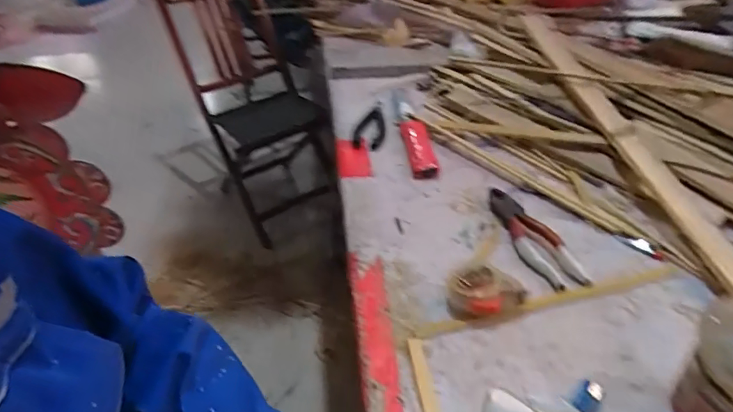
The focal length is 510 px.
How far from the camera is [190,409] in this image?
13.65 inches

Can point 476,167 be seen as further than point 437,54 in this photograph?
No

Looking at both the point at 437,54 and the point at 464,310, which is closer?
the point at 464,310

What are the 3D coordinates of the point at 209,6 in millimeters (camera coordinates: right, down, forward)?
(-568, -723, 1836)

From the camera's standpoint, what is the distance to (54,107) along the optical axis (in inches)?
53.14

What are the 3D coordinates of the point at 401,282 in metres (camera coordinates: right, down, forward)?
(0.039, 0.083, 0.552)

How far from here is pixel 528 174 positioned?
71.4 cm

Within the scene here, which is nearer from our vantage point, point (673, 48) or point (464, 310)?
point (464, 310)

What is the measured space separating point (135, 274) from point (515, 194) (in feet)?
1.536

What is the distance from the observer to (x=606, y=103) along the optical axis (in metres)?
0.808

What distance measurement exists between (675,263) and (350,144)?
1.542ft

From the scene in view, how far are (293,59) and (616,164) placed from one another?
2.094m

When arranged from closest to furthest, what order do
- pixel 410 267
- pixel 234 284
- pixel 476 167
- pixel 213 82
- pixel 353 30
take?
pixel 410 267
pixel 476 167
pixel 353 30
pixel 234 284
pixel 213 82

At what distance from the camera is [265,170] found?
7.093ft

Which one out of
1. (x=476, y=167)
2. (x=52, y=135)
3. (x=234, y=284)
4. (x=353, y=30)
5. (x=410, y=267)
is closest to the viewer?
(x=410, y=267)

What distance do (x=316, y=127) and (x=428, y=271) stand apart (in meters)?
1.244

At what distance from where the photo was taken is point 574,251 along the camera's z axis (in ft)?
1.930

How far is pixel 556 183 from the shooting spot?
0.699m

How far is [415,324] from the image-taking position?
1.657ft

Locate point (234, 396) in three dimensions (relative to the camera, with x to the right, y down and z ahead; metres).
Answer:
(-0.095, 0.137, 0.365)

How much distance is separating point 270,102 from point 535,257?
1628 millimetres

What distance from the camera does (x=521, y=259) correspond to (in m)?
0.572

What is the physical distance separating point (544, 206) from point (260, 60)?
2155mm
